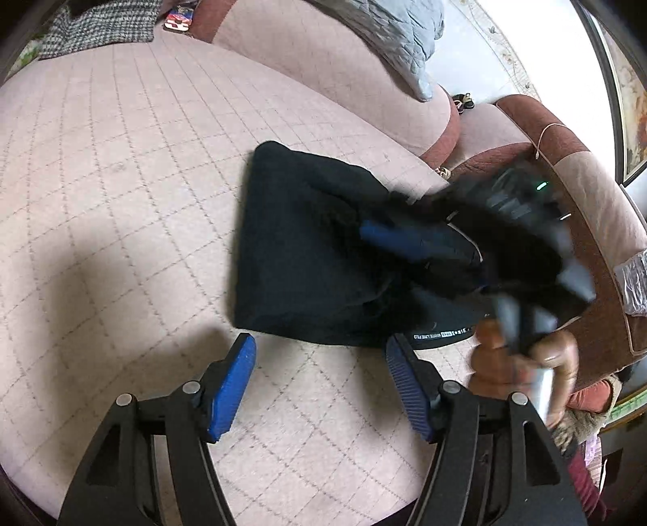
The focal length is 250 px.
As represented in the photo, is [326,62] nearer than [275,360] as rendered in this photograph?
No

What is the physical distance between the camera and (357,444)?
160 mm

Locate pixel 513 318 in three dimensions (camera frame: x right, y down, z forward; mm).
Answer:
(125, 30, 124)

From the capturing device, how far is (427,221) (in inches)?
5.66

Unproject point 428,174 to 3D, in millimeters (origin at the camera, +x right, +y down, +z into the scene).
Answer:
(280, -258, 580)

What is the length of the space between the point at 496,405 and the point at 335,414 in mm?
127

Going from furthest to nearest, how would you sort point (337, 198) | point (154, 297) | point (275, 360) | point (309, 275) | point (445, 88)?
point (445, 88) > point (337, 198) > point (309, 275) > point (275, 360) > point (154, 297)

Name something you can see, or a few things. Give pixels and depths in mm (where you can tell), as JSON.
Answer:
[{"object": "black pants", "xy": [307, 251], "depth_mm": 196}, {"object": "grey quilted cushion", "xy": [396, 36]}, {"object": "checked grey garment", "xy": [96, 28]}, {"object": "pink quilted sofa seat", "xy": [121, 182], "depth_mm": 134}]

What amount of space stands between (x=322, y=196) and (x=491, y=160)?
723 millimetres

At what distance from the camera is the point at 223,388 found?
75mm

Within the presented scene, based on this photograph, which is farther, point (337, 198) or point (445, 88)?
point (445, 88)

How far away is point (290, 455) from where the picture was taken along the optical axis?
129 mm

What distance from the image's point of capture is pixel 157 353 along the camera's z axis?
113 mm

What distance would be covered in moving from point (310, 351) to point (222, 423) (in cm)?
11.2

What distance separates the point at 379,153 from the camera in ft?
1.406

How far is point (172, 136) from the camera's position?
0.178 metres

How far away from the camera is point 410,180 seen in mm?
460

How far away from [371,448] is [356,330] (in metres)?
0.104
